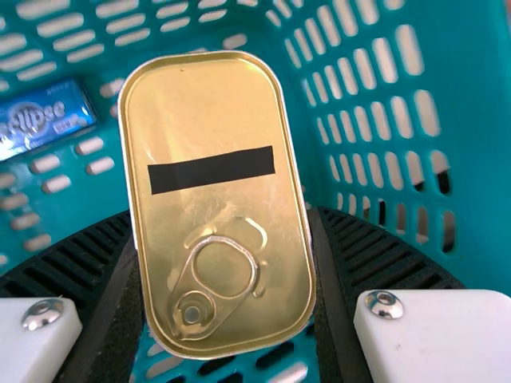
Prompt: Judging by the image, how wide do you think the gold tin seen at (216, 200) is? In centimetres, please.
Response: Close to 5.8 centimetres.

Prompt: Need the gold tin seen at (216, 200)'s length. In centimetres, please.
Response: I'd put the gold tin seen at (216, 200) at 10.2 centimetres.

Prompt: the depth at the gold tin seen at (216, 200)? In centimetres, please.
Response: Depth: 10.6 centimetres.

